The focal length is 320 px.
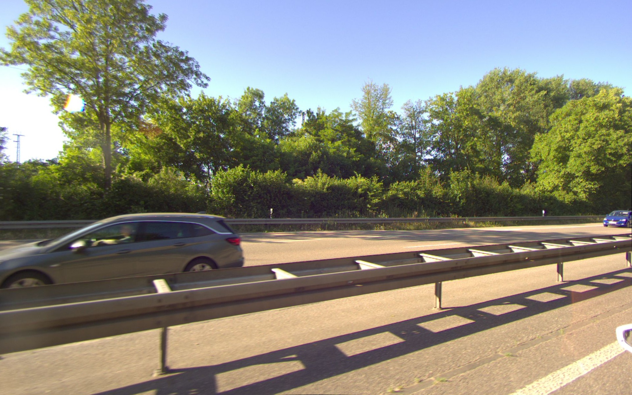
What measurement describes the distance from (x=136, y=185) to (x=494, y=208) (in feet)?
98.9

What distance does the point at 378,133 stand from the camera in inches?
2053

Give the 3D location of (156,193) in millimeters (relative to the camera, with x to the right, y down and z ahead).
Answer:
(-9291, -347, 18542)

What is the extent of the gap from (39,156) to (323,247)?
29386 mm

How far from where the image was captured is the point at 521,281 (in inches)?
277

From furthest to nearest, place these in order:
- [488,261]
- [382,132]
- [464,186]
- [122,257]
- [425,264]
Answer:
[382,132], [464,186], [122,257], [488,261], [425,264]

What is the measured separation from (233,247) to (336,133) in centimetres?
4158

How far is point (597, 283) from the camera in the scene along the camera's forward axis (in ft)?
21.2

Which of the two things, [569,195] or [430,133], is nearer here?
[569,195]

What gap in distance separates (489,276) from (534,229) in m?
17.4

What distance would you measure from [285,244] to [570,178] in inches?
1948

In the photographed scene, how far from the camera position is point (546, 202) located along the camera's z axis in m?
36.9

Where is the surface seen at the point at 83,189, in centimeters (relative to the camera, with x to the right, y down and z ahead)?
(-1245, -51, 1717)

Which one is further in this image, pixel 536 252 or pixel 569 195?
pixel 569 195

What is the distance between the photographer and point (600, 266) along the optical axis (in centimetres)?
881

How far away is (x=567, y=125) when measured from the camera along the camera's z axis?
41.9 metres

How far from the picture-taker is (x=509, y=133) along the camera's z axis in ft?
203

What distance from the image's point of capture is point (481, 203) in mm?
30437

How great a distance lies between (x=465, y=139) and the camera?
5394 centimetres

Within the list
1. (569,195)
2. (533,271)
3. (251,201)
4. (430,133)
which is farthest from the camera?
(430,133)

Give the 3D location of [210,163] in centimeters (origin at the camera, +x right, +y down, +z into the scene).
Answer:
(-1058, -349, 3181)

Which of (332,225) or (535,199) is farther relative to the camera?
(535,199)

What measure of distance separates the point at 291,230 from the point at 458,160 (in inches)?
2125
